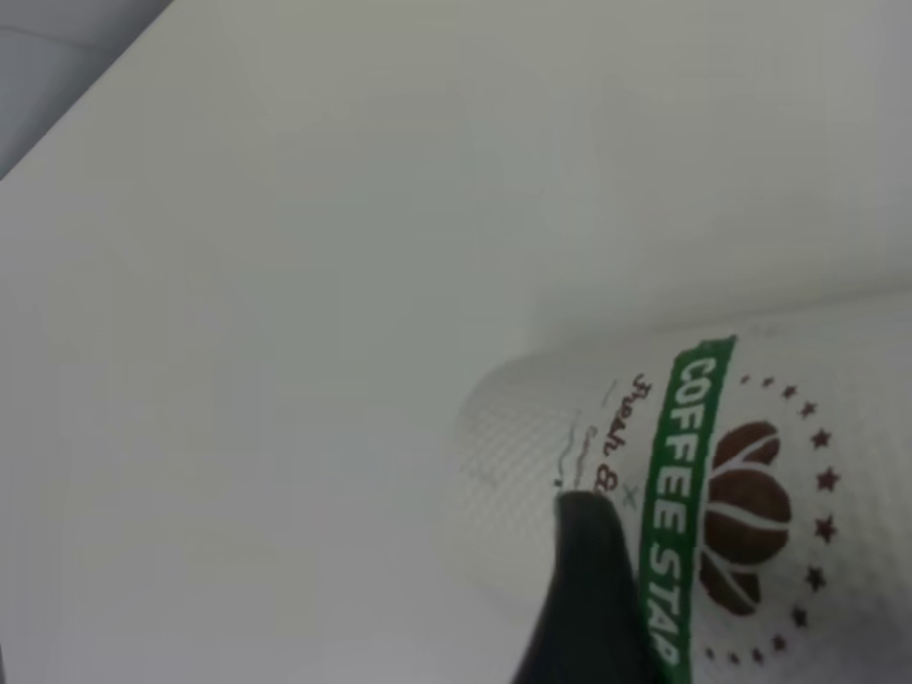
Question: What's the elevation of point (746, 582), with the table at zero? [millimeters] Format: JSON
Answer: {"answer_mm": 89}

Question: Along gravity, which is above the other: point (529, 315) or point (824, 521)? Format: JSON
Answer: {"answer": "point (824, 521)"}

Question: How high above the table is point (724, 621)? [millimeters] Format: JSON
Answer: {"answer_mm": 88}

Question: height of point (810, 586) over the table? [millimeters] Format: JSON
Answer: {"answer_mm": 90}

